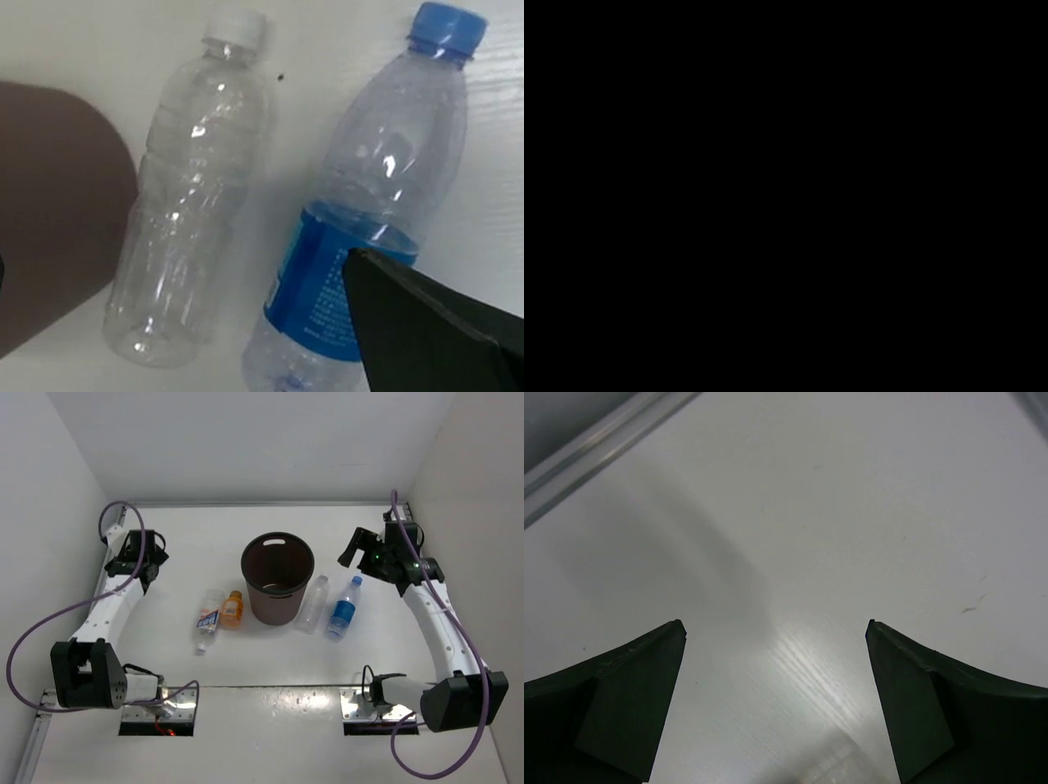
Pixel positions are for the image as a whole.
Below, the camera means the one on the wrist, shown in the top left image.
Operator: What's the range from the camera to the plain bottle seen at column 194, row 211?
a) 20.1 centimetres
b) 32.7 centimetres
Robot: b
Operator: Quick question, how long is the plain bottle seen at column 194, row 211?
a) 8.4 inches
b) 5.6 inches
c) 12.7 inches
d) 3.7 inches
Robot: a
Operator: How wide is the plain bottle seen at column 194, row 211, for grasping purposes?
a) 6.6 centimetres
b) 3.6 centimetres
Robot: a
